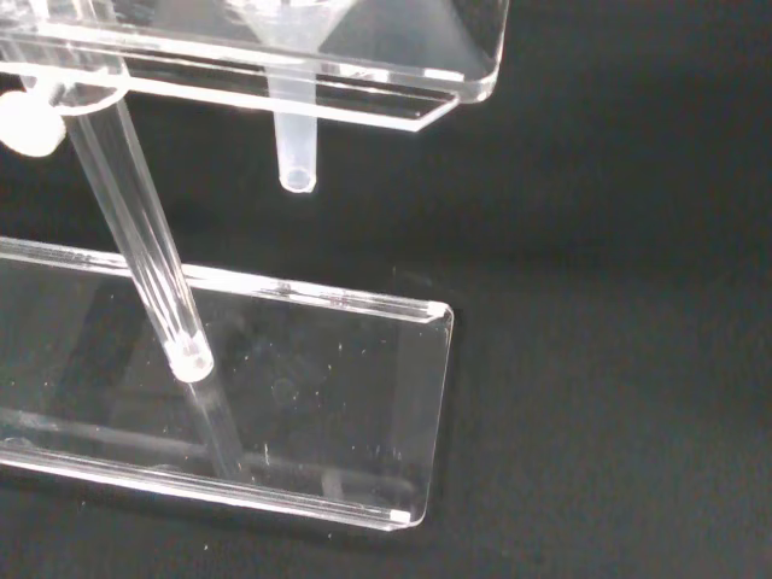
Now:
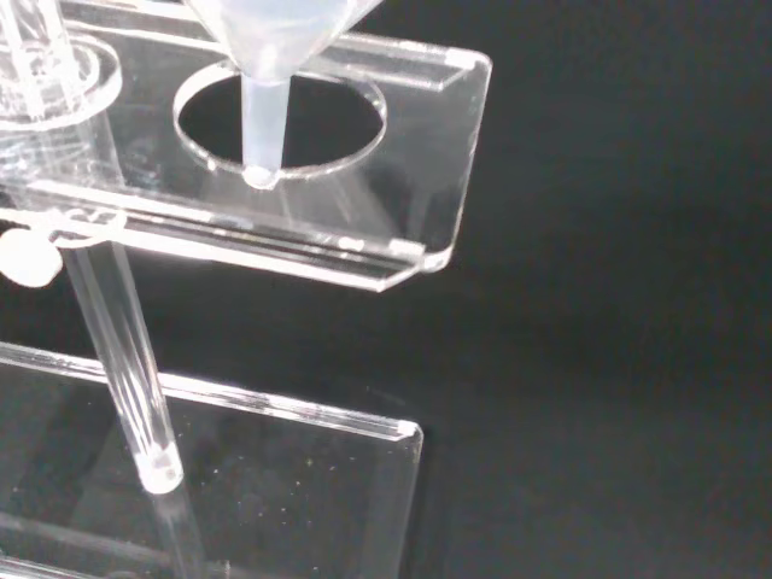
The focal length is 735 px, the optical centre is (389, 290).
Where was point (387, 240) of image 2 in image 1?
[421, 70]
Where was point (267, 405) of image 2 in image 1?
[292, 292]
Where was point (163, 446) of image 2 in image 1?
[191, 334]
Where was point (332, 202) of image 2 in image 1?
[356, 30]
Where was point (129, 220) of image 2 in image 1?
[130, 65]
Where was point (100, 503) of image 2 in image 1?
[133, 394]
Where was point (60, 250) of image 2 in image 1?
[63, 118]
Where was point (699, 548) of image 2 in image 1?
[741, 415]
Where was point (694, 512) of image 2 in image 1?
[735, 380]
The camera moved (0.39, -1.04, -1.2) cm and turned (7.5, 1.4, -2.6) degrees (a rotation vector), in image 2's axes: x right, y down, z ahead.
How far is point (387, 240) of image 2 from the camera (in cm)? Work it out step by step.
Same point in image 1: (421, 70)
Lens distortion: small
Without the rotation = (421, 70) rotated by (-7.5, -1.4, 2.6) degrees = (410, 173)
Disparity in y = 173 − 240 = -67 px
Pixels from centre = 173 − 290 = -117 px
Depth = (focal length × move down − pixels from centre × move ahead) / disparity = (735 × (-1.04) − (-117) × (-1.2)) / (-67) = (-764.4 − 140.4) / (-67) = -904.8 / (-67) = 13.5 cm
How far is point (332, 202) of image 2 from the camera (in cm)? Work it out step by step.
Same point in image 1: (356, 30)
Lens distortion: small
Without the rotation = (356, 30) rotated by (-7.5, -1.4, 2.6) degrees = (349, 132)
Disparity in y = 132 − 202 = -70 px
Pixels from centre = 132 − 290 = -158 px
Depth = (focal length × move down − pixels from centre × move ahead) / disparity = (735 × (-1.04) − (-158) × (-1.2)) / (-70) = (-764.4 − 189.6) / (-70) = -954 / (-70) = 13.6 cm
